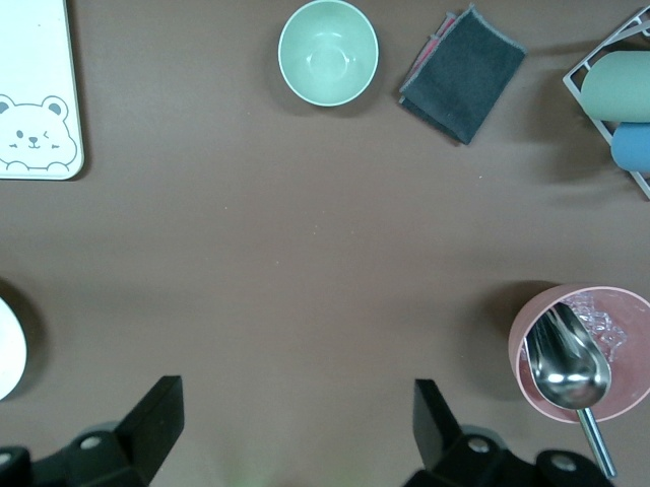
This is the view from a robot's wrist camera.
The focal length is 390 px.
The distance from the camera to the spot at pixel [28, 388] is 619 millimetres.
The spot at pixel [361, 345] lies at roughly 600 millimetres from the camera.
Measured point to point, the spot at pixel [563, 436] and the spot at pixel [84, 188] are 828 millimetres apart.
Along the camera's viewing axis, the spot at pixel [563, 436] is 629 millimetres out.
